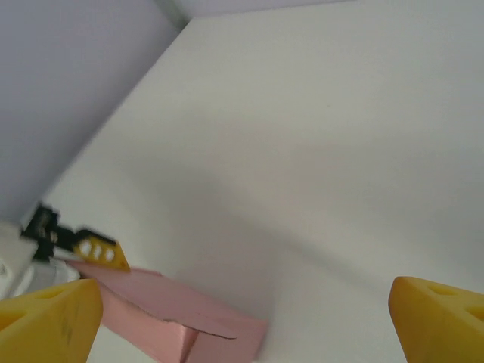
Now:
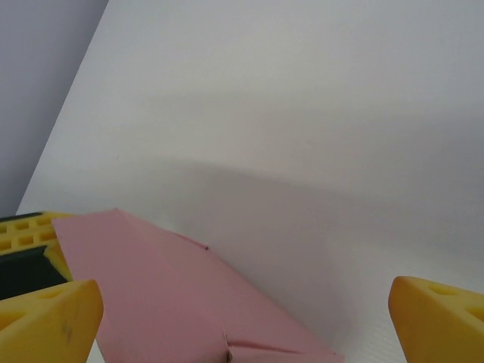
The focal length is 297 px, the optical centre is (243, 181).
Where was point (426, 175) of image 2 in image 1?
[321, 286]
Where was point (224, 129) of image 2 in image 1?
[212, 199]
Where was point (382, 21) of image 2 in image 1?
[335, 162]
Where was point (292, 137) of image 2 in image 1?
[252, 224]
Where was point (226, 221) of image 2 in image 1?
[190, 270]
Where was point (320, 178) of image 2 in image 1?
[259, 262]
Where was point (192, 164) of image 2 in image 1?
[181, 217]
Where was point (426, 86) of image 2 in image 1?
[343, 222]
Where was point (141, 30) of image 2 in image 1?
[179, 89]
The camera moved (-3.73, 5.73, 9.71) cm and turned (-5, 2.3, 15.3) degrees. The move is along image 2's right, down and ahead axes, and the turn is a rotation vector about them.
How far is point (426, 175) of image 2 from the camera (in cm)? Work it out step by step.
In image 1: (321, 286)
Lens distortion: small
Without the rotation = (321, 286) rotated by (5, -2.3, -15.3) degrees = (327, 235)
Disparity in x = 327 - 426 = -99 px
Pixels from centre = 327 - 243 = 84 px
Depth = (focal length * move right - pixels from centre * move ahead) / disparity = (297 * (-3.73) - 84 * 9.71) / (-99) = (-1107.81 - 815.64) / (-99) = -1923.45 / (-99) = 19.4 cm
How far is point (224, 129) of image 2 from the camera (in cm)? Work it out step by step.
In image 1: (212, 199)
Lens distortion: small
Without the rotation = (212, 199) rotated by (5, -2.3, -15.3) degrees = (203, 183)
Disparity in y = 183 - 129 = 54 px
Pixels from centre = 183 - 181 = 2 px
Depth = (focal length * move down - pixels from centre * move ahead) / disparity = (297 * 5.73 - 2 * 9.71) / 54 = (1701.81 - 19.42) / 54 = 1682.39 / 54 = 31.2 cm
